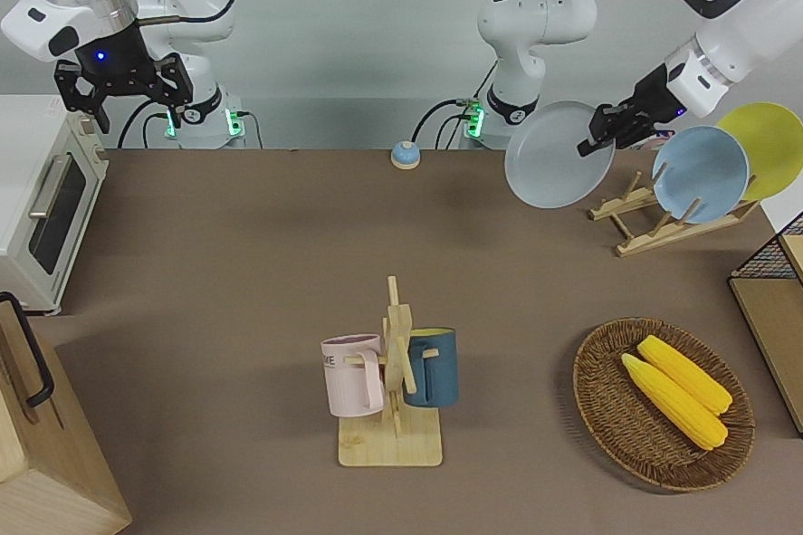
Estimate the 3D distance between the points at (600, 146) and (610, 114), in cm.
8.6
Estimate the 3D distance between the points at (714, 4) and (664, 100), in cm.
12.8
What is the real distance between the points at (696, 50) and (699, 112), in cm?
8.4
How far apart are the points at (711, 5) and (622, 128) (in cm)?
19.1
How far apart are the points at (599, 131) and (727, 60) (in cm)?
18.2
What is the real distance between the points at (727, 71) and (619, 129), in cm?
15.7
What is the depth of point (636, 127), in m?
0.847
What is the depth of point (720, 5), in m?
0.700
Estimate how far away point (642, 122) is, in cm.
84.2
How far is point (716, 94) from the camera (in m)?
0.727
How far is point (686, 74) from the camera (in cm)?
71.5
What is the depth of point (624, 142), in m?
0.891
